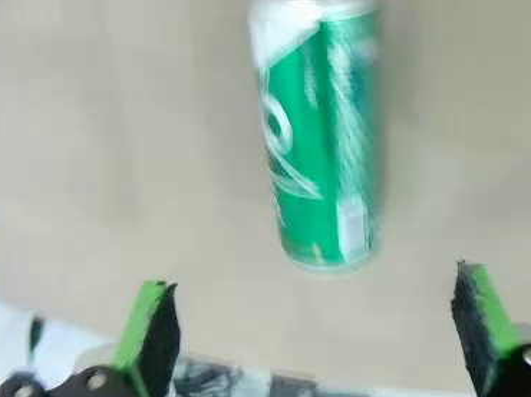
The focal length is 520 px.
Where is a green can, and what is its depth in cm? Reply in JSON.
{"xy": [313, 22], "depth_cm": 18.6}
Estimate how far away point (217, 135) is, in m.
0.280
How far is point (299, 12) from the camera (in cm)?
18.7
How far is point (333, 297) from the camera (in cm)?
32.9
